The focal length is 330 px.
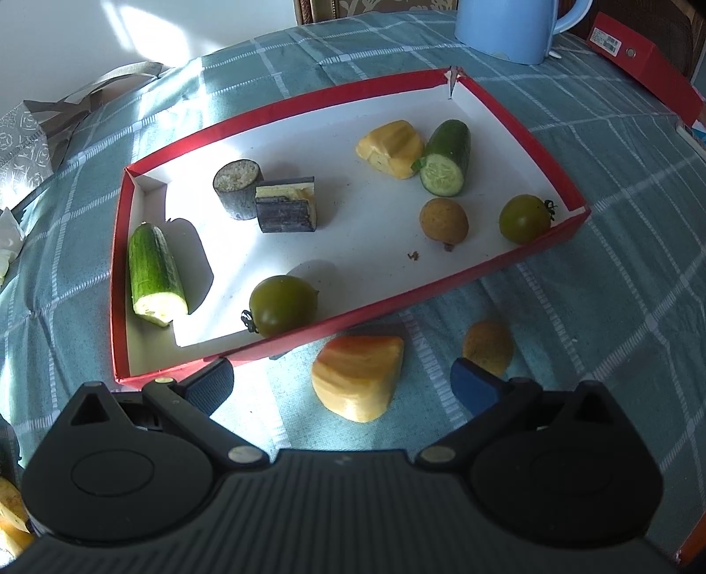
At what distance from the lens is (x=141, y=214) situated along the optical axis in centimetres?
23.4

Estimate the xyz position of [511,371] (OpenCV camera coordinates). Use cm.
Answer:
(9.7, 5.2, 16.5)

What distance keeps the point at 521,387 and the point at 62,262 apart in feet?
1.15

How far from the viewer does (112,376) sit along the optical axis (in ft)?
0.57

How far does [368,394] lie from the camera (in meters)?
0.14

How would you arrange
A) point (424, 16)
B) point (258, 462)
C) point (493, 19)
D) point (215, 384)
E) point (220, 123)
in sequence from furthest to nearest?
point (424, 16) > point (493, 19) > point (220, 123) > point (215, 384) > point (258, 462)

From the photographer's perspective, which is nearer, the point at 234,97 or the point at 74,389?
the point at 74,389

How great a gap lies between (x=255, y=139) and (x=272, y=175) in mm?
45

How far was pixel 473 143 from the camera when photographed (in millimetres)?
248

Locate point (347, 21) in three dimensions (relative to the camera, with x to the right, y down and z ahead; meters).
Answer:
(0.008, -0.434, 0.429)

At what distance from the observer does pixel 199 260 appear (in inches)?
8.30

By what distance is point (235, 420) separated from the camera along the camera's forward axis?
0.533ft

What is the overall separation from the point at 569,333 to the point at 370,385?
136 mm

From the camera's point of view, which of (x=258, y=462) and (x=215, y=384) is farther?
(x=215, y=384)

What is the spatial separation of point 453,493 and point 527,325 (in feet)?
0.53

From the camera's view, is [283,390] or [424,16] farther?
[424,16]

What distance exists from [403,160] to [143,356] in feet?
0.71

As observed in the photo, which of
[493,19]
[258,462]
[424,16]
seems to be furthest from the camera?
[424,16]

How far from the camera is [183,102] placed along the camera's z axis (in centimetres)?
32.6

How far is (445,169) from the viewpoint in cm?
20.3

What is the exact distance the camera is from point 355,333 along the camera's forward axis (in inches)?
7.14

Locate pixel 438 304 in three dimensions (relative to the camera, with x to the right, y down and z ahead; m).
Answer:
(0.057, 0.014, 0.188)

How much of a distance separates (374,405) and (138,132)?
1.245ft
